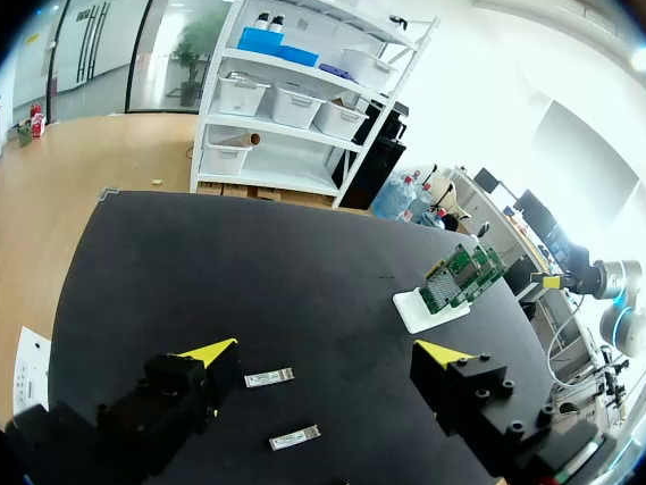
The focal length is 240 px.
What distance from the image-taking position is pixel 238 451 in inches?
6.14

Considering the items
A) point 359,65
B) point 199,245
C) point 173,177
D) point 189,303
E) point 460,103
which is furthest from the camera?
point 460,103

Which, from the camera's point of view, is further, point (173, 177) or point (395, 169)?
point (395, 169)

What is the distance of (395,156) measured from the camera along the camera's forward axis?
1.806 m

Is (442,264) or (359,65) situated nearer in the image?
(442,264)

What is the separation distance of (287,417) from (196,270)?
21.6cm

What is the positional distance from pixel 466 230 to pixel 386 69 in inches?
105.77

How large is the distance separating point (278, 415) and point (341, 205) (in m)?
1.921

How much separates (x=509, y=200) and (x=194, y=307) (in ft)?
11.599

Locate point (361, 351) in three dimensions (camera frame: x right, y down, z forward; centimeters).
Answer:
(5.4, 15.1, 30.5)

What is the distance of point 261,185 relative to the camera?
159.9cm

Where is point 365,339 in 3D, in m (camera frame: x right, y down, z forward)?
(0.061, 0.139, 0.322)

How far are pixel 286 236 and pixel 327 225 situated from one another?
0.343 feet

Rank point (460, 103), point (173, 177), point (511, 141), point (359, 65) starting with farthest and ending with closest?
point (511, 141) → point (460, 103) → point (173, 177) → point (359, 65)

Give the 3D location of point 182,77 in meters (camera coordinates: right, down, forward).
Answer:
(-1.833, -2.195, 2.167)

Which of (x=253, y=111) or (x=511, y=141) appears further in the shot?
(x=511, y=141)

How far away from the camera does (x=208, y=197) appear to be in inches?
15.58

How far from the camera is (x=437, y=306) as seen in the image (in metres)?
0.358

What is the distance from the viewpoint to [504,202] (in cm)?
253.3

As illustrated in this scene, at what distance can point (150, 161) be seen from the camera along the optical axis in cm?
153.3

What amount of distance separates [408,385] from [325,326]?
0.509 ft

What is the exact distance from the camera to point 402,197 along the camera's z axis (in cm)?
200.7

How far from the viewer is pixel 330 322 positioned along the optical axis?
1.054ft
